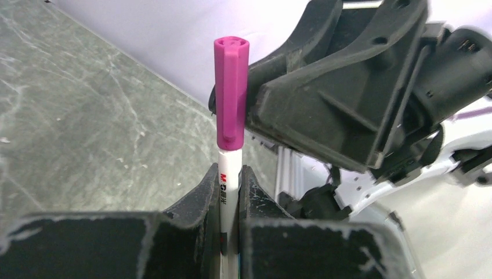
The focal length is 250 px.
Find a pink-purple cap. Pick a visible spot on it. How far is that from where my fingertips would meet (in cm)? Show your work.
Where the fingertips would meet: at (235, 170), depth ≈ 14.9 cm
Pink-purple cap: at (231, 46), depth ≈ 8.2 cm
Ahead = object depth - fingertip depth = 8.2 - 14.9 = -6.7 cm
Right of the fingertips ≈ 0.1 cm
Down from the fingertips ≈ -4.8 cm
Straight-line distance = sqrt(ahead^2 + right^2 + down^2) = sqrt((-6.7)^2 + 0.1^2 + (-4.8)^2) = 8.2 cm
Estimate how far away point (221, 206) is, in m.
0.085
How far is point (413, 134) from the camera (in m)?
0.232
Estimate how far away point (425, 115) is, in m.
0.200
